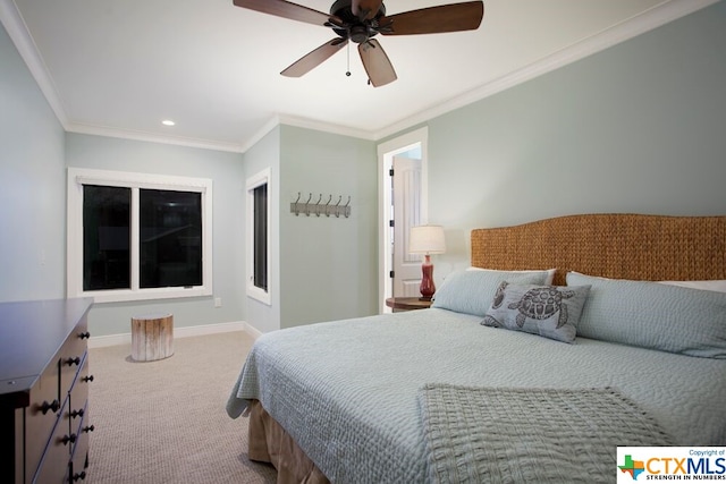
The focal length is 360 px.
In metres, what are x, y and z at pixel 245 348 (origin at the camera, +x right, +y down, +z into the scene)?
(-1.33, 1.21, 4.05)

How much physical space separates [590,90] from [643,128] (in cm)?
44

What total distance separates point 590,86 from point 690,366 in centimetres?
184

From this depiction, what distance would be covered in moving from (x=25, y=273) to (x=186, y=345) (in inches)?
75.9

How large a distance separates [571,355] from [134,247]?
15.2ft

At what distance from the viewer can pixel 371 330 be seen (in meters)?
1.98

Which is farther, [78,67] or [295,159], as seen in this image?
[295,159]

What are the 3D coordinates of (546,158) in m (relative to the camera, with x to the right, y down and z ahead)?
(1.35, -0.62, 2.64)

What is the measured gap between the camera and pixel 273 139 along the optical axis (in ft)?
12.8

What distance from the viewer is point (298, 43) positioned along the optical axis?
94.7 inches

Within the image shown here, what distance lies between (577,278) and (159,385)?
327 cm

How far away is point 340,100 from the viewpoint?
338 cm

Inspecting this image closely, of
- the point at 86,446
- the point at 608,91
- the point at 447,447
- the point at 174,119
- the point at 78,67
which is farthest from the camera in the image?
the point at 174,119

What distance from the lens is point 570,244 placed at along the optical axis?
2434 millimetres

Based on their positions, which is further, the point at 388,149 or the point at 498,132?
the point at 388,149

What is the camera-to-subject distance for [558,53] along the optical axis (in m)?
2.53

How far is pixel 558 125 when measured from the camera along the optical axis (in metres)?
2.56

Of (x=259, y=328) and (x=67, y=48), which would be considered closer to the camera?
(x=67, y=48)

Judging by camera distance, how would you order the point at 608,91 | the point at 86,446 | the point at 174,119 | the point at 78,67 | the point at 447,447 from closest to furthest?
the point at 447,447 → the point at 86,446 → the point at 608,91 → the point at 78,67 → the point at 174,119

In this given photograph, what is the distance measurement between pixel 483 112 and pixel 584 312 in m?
1.92

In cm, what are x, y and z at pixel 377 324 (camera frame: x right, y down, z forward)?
(8, 49, 212)

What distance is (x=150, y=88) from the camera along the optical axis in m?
3.08

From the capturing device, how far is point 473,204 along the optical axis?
3.19 m
